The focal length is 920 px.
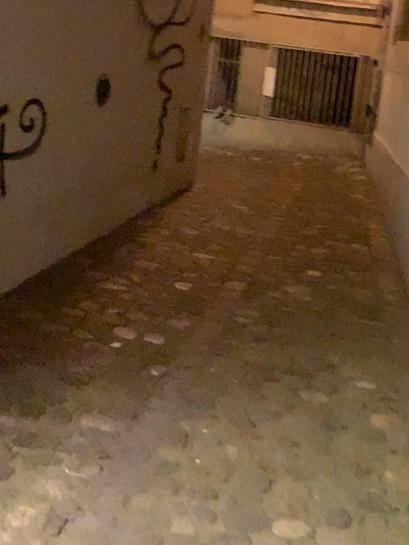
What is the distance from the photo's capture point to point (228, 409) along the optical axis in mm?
2729

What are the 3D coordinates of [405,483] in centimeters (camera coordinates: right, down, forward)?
(53, 55, 242)

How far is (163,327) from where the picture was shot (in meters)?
3.27

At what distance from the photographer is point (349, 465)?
2481 mm

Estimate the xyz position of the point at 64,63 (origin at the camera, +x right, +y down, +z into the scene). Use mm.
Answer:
(-524, -781, 3421)

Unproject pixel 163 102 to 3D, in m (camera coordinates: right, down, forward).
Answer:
(-0.21, -0.85, 4.57)

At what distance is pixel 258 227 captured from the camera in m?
4.54

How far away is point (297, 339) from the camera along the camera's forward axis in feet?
10.8

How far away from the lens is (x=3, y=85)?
3.05m

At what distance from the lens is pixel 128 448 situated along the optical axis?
8.10ft

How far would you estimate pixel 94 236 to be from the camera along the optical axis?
4022mm

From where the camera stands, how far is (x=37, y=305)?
332 cm
